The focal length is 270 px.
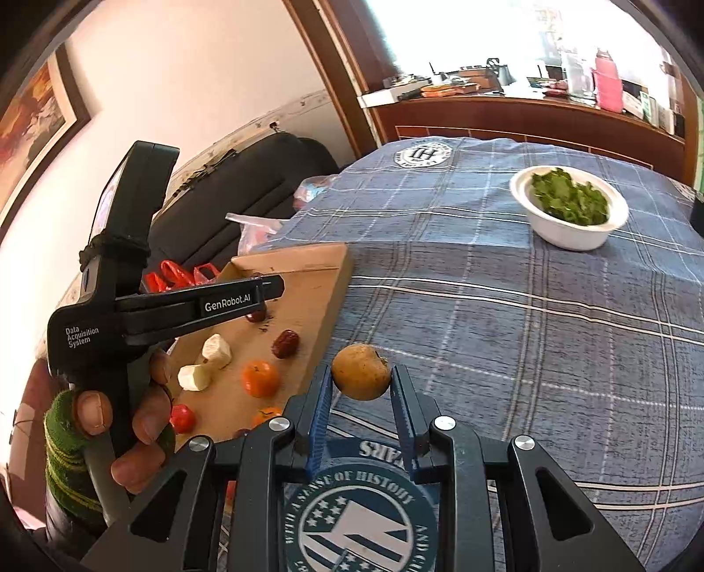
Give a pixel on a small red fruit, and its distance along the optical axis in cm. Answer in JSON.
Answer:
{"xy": [181, 418], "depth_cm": 22.5}

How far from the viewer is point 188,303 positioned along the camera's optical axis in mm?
100

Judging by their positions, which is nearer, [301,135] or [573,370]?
[573,370]

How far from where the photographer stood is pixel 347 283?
30.5 centimetres

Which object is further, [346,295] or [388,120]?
[388,120]

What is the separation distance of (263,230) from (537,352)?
2.876 ft

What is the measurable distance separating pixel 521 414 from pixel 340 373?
0.461ft

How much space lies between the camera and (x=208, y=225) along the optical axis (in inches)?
38.76

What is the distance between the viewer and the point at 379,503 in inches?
5.93

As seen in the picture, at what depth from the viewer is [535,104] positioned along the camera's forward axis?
0.444m

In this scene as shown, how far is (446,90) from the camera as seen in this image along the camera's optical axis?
2.096 ft

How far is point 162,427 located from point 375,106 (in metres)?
1.170

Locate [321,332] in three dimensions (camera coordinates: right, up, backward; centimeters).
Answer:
(-3.3, -2.6, -23.8)

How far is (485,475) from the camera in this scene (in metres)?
0.052

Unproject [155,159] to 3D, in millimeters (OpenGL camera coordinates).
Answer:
(-100, 70, -91)

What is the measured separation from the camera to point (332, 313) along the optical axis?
0.860 ft

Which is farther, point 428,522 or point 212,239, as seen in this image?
point 212,239

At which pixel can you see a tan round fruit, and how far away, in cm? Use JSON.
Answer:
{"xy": [362, 372], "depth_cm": 10.9}

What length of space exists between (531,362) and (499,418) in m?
0.052
